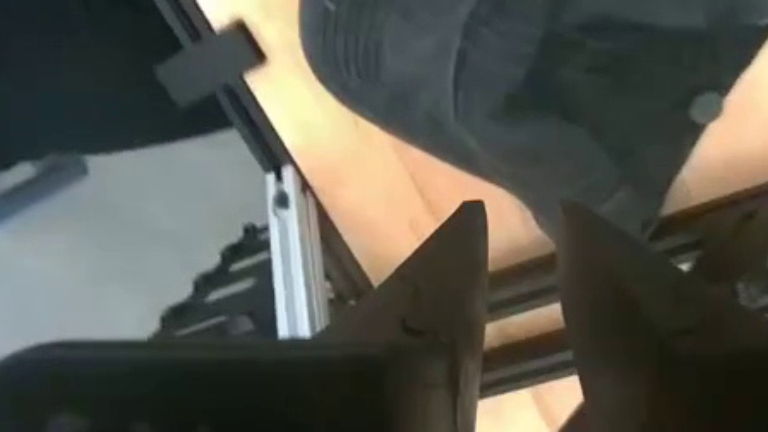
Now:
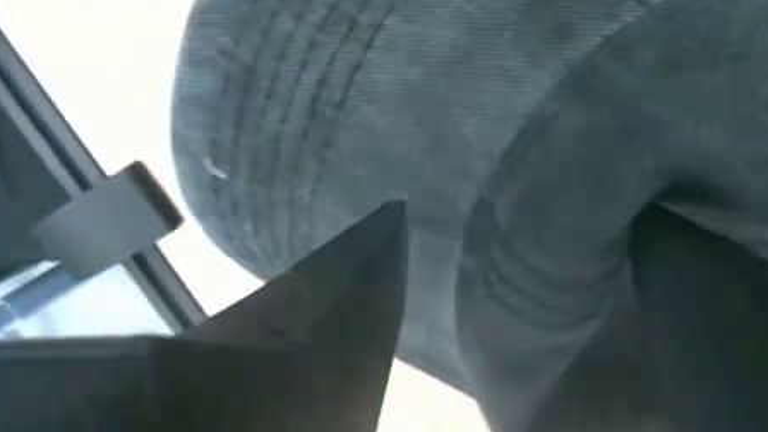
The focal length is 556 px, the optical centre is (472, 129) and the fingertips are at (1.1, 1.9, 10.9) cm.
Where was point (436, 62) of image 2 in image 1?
out of view
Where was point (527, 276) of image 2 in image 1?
[503, 38]
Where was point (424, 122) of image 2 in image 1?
out of view
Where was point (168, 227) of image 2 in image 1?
[258, 61]
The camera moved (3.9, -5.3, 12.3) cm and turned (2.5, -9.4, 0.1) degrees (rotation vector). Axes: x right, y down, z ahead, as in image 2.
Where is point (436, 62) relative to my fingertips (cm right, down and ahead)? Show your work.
Match in image 1: out of view, so can't triangulate
Estimated depth: about 10.6 cm
Right of the camera = (x - centre x) * depth / focal length = (436 - 472) * 10.6 / 556 = -0.7 cm
Down from the camera = (y - centre y) * depth / focal length = (62 - 129) * 10.6 / 556 = -1.3 cm
From the fingertips = (right, down, depth) - fingertips = (-0.7, -1.3, 10.6) - (1.1, 1.9, 10.9) = (-1.8, -3.2, -0.3) cm
Between the fingers? no
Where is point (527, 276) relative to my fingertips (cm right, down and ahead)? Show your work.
Match in image 1: (503, 38)
Lens distortion: small
With the camera's turn undone = (503, 38) rotated by (-2.5, 9.4, -0.1) degrees = (596, 61)
Disparity in y = 61 - 276 = -215 px
Pixels from centre = 61 - 129 = -68 px
Depth = (focal length * move down - pixels from centre * move ahead) / disparity = (556 * (-5.3) - (-68) * 12.3) / (-215) = (-2946.8 - (-836.4)) / (-215) = -2110.4 / (-215) = 9.8 cm
Right of the camera = (x - centre x) * depth / focal length = (527 - 472) * 9.8 / 556 = 1.0 cm
Down from the camera = (y - centre y) * depth / focal length = (276 - 129) * 9.8 / 556 = 2.6 cm
From the fingertips = (right, down, depth) - fingertips = (1.0, 2.6, 9.8) - (1.1, 1.9, 10.9) = (-0.1, 0.7, -1.1) cm
Between the fingers? yes
